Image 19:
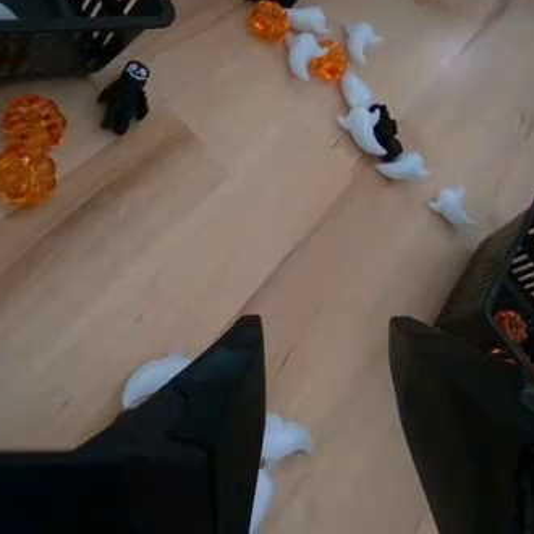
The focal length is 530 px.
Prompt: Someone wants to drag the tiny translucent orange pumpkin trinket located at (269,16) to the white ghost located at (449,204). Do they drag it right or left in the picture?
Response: right

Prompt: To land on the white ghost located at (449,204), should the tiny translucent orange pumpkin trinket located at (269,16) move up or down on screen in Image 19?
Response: down

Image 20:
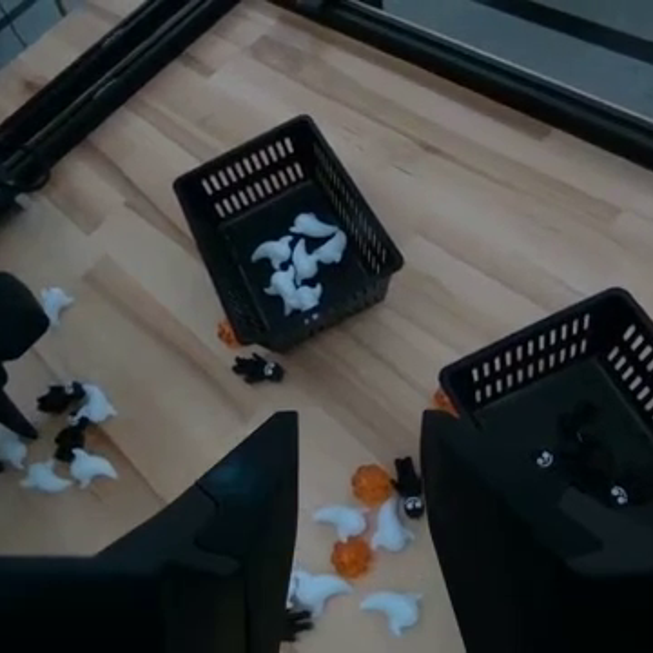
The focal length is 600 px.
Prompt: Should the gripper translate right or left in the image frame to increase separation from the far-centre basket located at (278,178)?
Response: right

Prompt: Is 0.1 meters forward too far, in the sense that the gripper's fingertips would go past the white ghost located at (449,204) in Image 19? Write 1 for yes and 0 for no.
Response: 0

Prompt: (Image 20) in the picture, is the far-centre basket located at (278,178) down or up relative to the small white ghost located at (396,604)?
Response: up

